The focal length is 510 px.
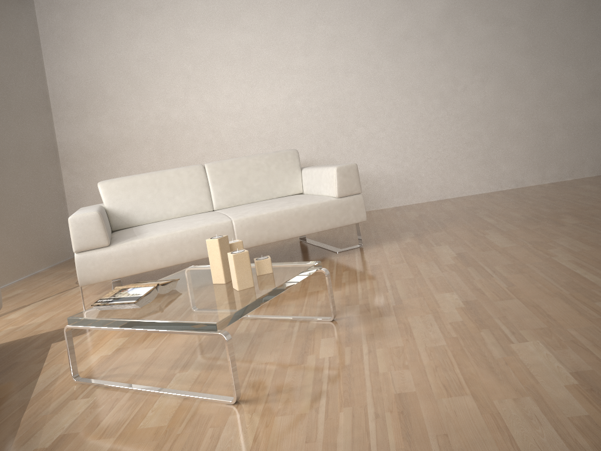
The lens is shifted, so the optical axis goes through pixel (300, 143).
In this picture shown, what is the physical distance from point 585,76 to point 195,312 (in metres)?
4.62

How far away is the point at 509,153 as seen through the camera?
500cm

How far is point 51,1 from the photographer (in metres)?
5.41

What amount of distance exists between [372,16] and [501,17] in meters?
1.24

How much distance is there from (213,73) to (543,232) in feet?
11.3

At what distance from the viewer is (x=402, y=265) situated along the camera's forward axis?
284 centimetres

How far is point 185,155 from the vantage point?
5290mm

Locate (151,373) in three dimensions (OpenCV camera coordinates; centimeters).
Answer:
(-56, 86, 192)

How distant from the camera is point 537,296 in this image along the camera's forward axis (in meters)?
2.03

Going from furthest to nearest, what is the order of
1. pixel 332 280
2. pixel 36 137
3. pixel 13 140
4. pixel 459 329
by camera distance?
1. pixel 36 137
2. pixel 13 140
3. pixel 332 280
4. pixel 459 329

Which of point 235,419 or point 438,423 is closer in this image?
point 438,423

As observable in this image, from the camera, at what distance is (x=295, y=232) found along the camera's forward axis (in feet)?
10.5

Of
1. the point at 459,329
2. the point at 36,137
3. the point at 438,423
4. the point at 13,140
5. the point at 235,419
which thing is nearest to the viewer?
the point at 438,423

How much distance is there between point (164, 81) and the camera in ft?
17.4

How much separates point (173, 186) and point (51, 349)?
1390 mm

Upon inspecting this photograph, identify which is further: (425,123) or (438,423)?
(425,123)

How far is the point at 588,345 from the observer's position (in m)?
1.57

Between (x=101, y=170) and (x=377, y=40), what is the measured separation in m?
3.15

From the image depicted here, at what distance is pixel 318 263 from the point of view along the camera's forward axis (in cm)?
215

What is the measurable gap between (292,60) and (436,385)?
4041mm

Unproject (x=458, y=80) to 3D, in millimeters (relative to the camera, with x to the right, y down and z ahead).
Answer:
(1547, -613, 5045)

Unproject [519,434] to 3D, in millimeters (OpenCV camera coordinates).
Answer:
(507, 674, 1188)

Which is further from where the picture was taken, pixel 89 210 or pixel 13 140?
pixel 13 140
